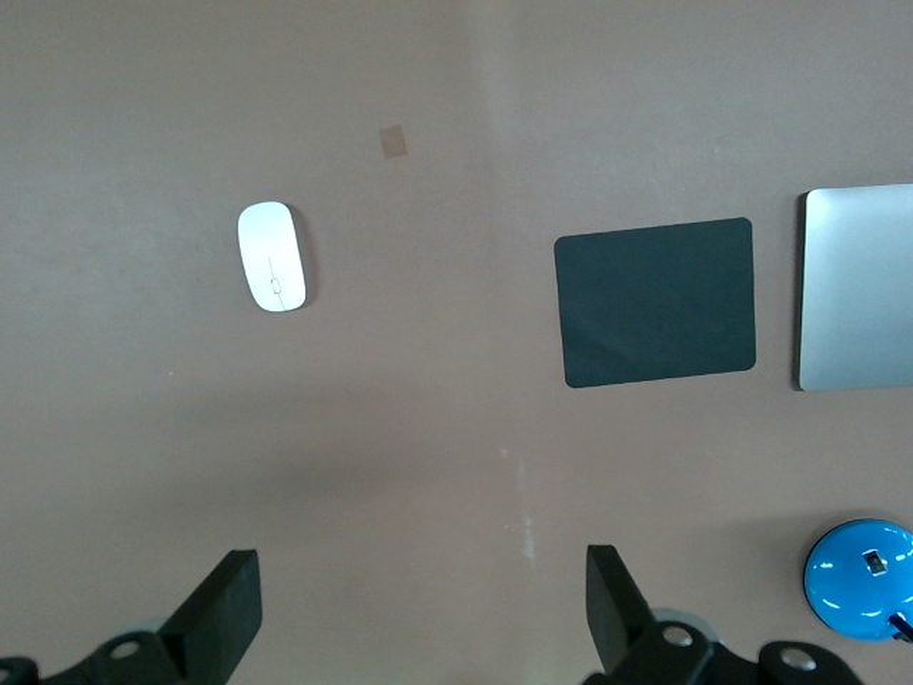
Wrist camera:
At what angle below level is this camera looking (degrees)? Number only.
81

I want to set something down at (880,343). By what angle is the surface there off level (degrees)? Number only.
1

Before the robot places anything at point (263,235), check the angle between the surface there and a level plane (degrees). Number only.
2

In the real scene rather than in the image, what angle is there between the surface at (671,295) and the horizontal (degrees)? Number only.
0

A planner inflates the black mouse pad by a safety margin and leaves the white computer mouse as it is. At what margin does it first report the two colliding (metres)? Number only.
0.263

